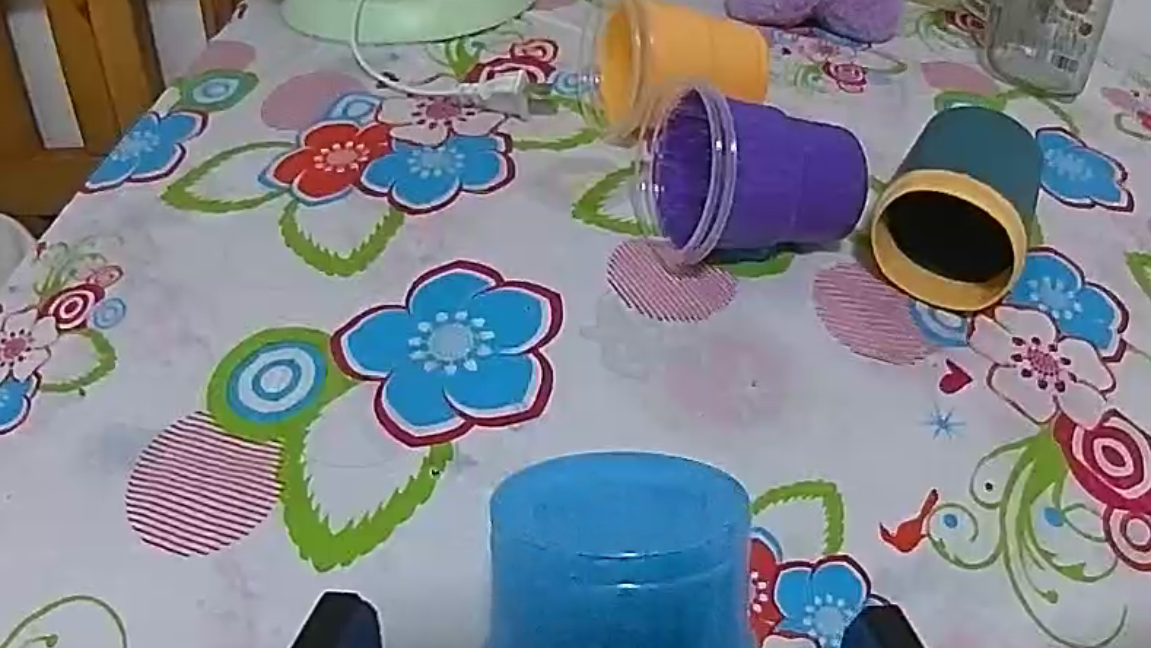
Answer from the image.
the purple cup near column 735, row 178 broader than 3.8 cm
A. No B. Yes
B
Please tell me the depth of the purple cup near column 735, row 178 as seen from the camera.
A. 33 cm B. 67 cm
A
